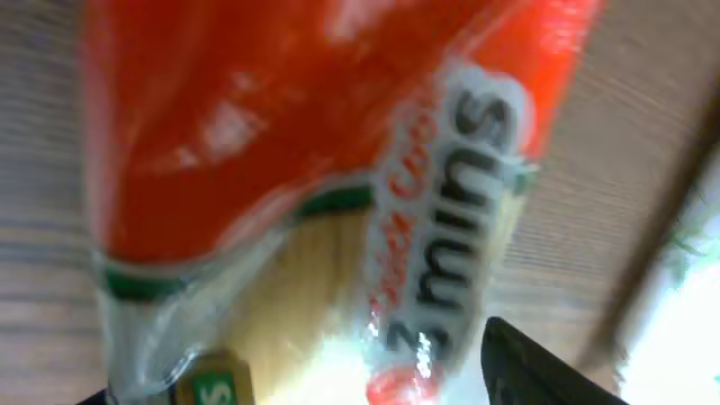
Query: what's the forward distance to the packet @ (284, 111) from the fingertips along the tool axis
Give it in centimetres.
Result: 1.3 cm
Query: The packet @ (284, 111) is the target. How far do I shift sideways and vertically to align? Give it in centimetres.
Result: left by 1.7 cm / up by 5.5 cm
